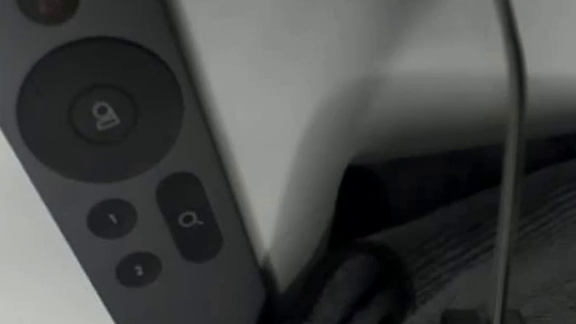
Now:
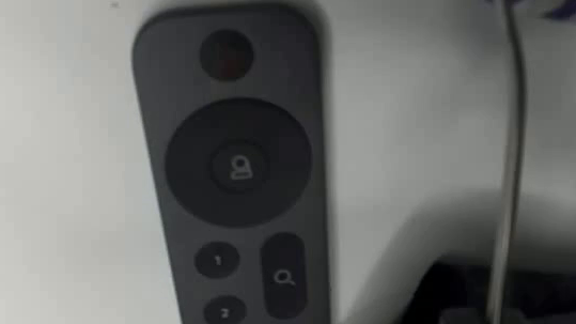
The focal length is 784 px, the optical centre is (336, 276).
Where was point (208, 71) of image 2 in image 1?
[32, 16]
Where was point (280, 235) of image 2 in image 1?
[172, 177]
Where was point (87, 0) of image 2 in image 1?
out of view
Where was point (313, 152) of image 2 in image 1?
[180, 80]
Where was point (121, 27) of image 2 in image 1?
out of view
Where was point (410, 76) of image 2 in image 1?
out of view
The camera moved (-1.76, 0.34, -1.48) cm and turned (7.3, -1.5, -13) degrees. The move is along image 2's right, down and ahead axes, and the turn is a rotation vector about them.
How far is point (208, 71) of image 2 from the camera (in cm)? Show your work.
In image 1: (32, 16)
Lens distortion: small
Without the rotation = (32, 16) rotated by (-7.3, 1.5, 13) degrees = (118, 68)
Disparity in x = 118 - 208 = -90 px
Pixels from centre = 118 - 336 = -218 px
Depth = (focal length × move right - pixels from centre × move ahead) / disparity = (784 × (-1.76) - (-218) × (-1.48)) / (-90) = (-1379.84 - 322.64) / (-90) = -1702.48 / (-90) = 18.9 cm
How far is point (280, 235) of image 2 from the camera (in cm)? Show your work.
In image 1: (172, 177)
Lens distortion: small
Without the rotation = (172, 177) rotated by (-7.3, 1.5, 13) degrees = (210, 245)
Disparity in x = 210 - 280 = -70 px
Pixels from centre = 210 - 336 = -126 px
Depth = (focal length × move right - pixels from centre × move ahead) / disparity = (784 × (-1.76) - (-126) × (-1.48)) / (-70) = (-1379.84 - 186.48) / (-70) = -1566.32 / (-70) = 22.4 cm
